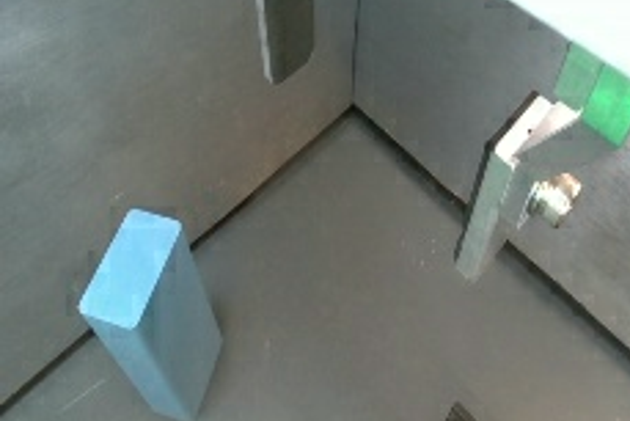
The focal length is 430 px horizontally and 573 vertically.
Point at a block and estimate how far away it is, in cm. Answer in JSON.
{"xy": [147, 304], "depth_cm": 20.7}
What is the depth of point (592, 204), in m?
0.303
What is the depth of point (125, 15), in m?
0.307
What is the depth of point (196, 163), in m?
0.337
